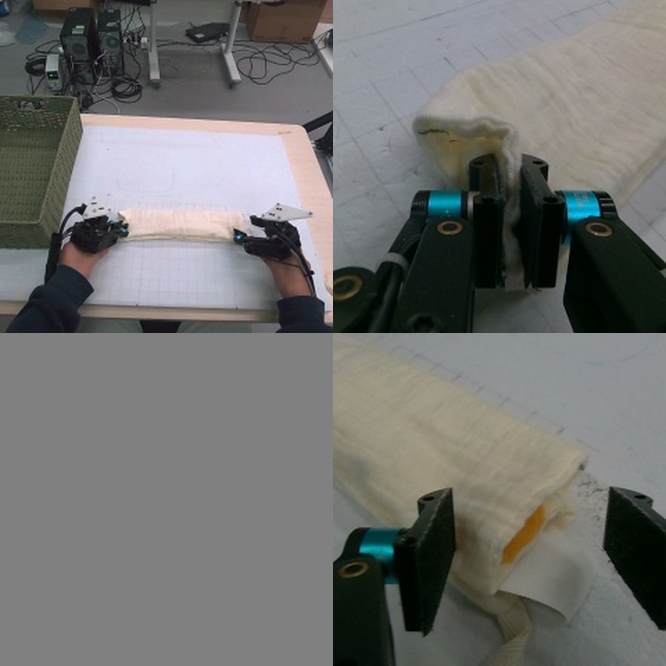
Depth reading at point column 575, row 164 in millimetres?
Answer: 111 mm
From the camera's point of view, is the cloth at column 613, row 97 more than 110 mm away?
Answer: Yes
camera to point column 410, row 110 distance pls
In millimetres, please.
Answer: 129 mm
Of point column 536, row 314 and point column 603, row 49, which lies nearer to the camera?
Answer: Point column 536, row 314
Please tell me the depth of point column 529, row 183 as seen from the camera. In millimetres, please.
Answer: 86 mm
